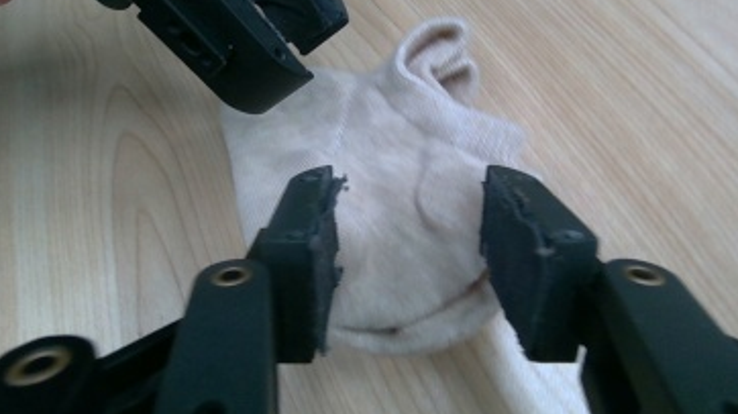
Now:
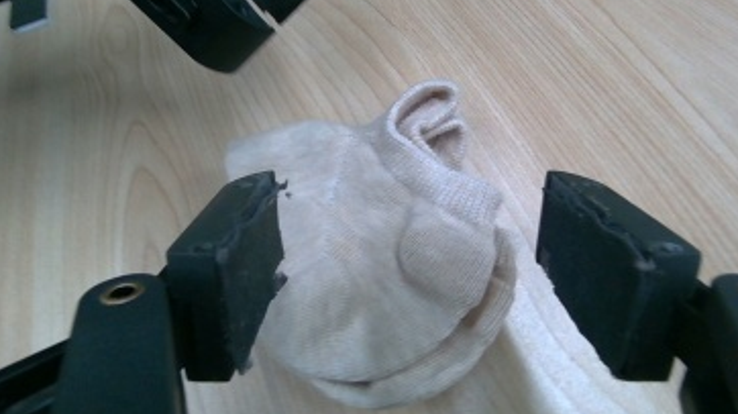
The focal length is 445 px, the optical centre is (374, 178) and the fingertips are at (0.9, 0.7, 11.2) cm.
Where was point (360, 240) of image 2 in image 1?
[373, 187]
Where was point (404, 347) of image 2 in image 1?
[431, 292]
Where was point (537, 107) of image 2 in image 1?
[541, 52]
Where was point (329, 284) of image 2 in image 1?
[345, 233]
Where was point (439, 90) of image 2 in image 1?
[446, 29]
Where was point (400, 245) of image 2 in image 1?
[418, 190]
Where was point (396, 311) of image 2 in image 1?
[419, 256]
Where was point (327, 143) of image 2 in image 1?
[329, 91]
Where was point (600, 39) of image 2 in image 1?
out of view
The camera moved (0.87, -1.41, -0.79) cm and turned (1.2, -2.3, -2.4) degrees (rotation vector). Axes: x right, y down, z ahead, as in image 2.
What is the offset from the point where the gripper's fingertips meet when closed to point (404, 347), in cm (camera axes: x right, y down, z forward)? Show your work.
Match in image 1: (431, 292)
Lens distortion: small
With the camera's turn undone = (431, 292) rotated by (-1.2, 2.3, 2.4) degrees = (445, 305)
Shift in y = 305 - 347 = -42 px
Pixels from centre = 305 - 178 = 127 px
Depth = (focal length * move down - pixels from centre * move ahead) / shift = (445 * (-1.41) - 127 * (-0.79)) / (-42) = (-627.45 - (-100.33)) / (-42) = -527.12 / (-42) = 12.6 cm
Right of the camera = (x - centre x) * depth / focal length = (404 - 374) * 12.6 / 445 = 0.8 cm
Down from the camera = (y - centre y) * depth / focal length = (347 - 178) * 12.6 / 445 = 4.8 cm
From the fingertips = (right, down, depth) - fingertips = (0.8, 4.8, 12.6) - (0.9, 0.7, 11.2) = (-0.1, 4.1, 1.4) cm
Would closing now pinch that exact spot? no
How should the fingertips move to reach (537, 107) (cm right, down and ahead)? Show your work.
Match in image 1: (541, 52)
Lens distortion: small
With the camera's turn undone = (541, 52) rotated by (-1.2, 2.3, 2.4) degrees = (566, 68)
Shift in y = 68 - 107 = -39 px
Pixels from centre = 68 - 178 = -110 px
Depth = (focal length * move down - pixels from centre * move ahead) / shift = (445 * (-1.41) - (-110) * (-0.79)) / (-39) = (-627.45 - 86.9) / (-39) = -714.35 / (-39) = 18.3 cm
Right of the camera = (x - centre x) * depth / focal length = (537 - 374) * 18.3 / 445 = 6.7 cm
Down from the camera = (y - centre y) * depth / focal length = (107 - 178) * 18.3 / 445 = -2.9 cm
From the fingertips = (right, down, depth) - fingertips = (6.7, -2.9, 18.3) - (0.9, 0.7, 11.2) = (5.8, -3.6, 7.1) cm
Would closing now pinch that exact spot? no
